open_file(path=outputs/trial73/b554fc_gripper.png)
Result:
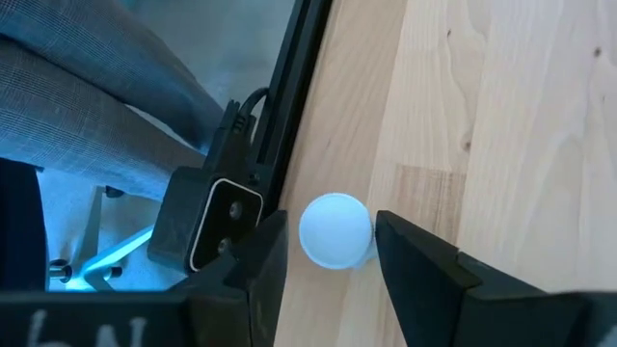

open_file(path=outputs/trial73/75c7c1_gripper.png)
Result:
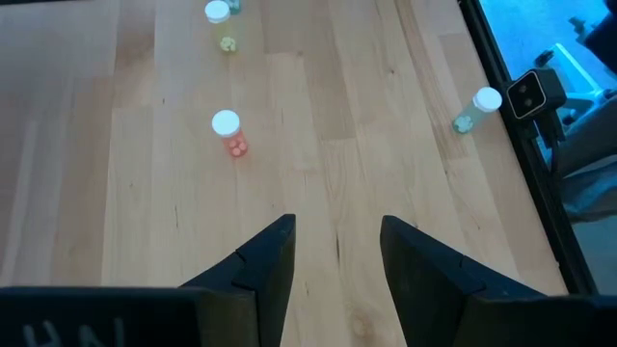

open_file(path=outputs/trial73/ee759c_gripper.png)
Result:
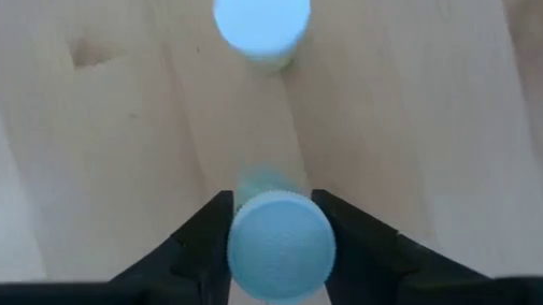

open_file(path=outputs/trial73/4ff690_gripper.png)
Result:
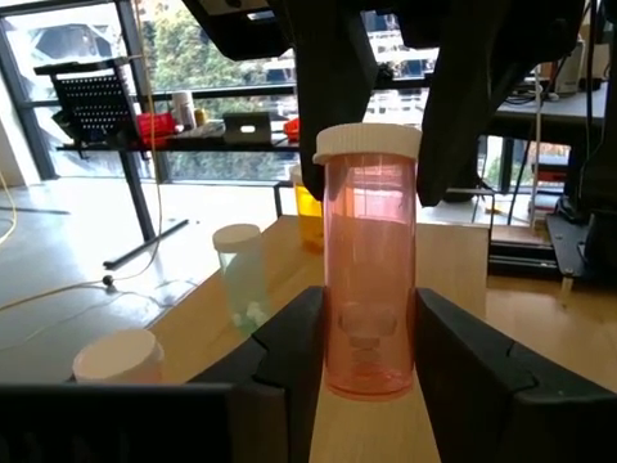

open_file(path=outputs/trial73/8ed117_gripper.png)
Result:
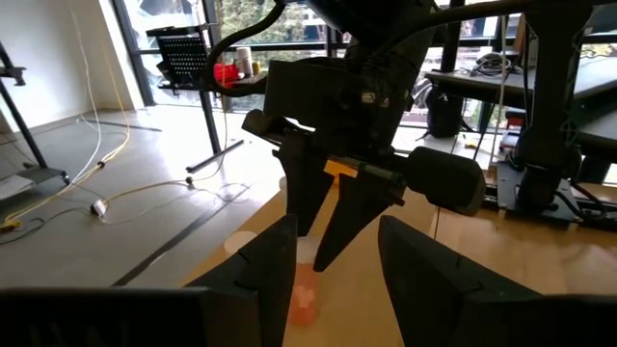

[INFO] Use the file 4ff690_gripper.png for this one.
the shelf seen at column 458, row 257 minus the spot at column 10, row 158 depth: -388.5 centimetres
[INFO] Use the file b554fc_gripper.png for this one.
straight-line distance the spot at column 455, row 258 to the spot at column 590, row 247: 10.7 centimetres
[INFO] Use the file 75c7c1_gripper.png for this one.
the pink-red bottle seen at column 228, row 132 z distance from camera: 30.1 centimetres
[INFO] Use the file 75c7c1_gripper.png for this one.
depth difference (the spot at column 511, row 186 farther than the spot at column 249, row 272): 29.5 centimetres
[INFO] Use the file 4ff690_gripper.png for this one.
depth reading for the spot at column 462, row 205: 301.3 centimetres
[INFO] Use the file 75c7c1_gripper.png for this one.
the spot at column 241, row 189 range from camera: 34.4 centimetres
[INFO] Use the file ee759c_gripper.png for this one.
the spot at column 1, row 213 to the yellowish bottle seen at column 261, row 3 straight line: 17.6 centimetres
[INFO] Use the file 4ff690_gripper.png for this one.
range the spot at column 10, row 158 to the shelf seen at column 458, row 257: 496.4 centimetres
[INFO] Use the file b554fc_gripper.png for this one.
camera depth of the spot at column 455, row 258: 6.8 centimetres
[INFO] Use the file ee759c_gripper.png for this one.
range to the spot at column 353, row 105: 15.5 centimetres
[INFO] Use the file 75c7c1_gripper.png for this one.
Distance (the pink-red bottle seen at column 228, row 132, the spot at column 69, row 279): 21.6 centimetres
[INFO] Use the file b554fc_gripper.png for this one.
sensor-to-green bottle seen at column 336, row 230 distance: 10.5 centimetres
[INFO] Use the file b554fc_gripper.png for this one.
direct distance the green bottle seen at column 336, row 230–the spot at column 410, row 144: 8.3 centimetres
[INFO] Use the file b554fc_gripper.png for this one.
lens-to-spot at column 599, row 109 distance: 14.0 centimetres
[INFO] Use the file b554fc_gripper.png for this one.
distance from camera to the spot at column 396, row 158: 16.6 centimetres
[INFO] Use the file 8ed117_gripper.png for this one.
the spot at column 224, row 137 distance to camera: 341.8 centimetres
